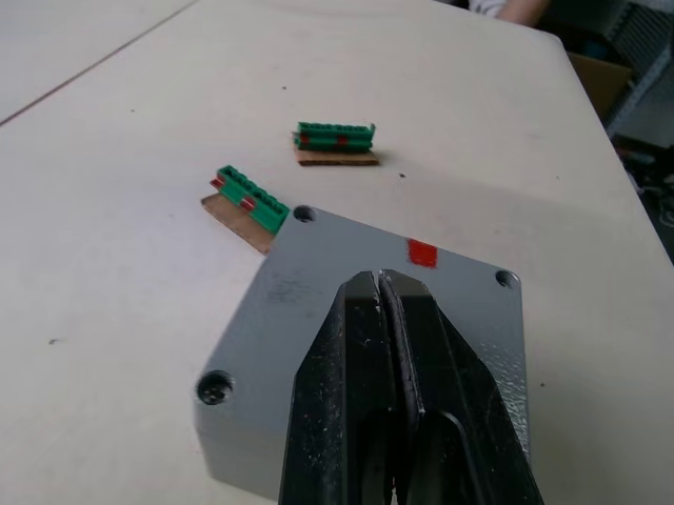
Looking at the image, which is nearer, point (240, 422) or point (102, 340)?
point (240, 422)

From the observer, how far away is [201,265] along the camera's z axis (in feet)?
0.596

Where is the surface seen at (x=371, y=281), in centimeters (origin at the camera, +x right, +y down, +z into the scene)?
(0.8, 0.7, 9.9)

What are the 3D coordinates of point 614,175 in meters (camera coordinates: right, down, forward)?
(0.205, -0.056, 0.304)

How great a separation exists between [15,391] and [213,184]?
112 mm

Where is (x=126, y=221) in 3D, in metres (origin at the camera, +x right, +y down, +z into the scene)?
(-0.097, -0.014, 0.190)

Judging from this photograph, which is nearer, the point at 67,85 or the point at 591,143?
the point at 67,85

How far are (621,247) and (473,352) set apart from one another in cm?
23.1

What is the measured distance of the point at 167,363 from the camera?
14.9 centimetres

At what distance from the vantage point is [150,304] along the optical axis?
0.164m

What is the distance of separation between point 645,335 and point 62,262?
26.9cm

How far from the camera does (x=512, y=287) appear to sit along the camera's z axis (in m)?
0.130

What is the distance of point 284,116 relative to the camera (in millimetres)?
273

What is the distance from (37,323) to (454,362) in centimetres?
15.3

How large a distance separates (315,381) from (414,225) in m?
0.169

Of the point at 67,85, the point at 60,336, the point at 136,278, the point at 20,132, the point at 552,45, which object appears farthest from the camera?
the point at 552,45

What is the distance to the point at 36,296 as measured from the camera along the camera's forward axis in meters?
0.157

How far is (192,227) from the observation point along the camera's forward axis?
195 millimetres

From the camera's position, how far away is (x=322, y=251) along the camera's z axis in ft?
0.418

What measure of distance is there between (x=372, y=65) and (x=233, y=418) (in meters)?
0.327

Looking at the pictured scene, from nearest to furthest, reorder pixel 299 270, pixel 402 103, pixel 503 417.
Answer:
1. pixel 503 417
2. pixel 299 270
3. pixel 402 103

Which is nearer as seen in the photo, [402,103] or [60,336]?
[60,336]

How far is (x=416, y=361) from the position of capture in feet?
0.209
